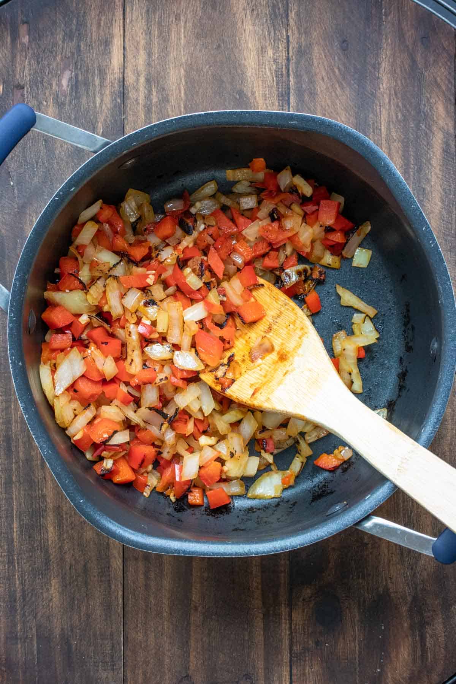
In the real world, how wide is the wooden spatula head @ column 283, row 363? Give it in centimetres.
7.0cm
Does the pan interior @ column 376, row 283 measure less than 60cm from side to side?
Yep
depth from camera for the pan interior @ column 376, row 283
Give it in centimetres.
48.3cm
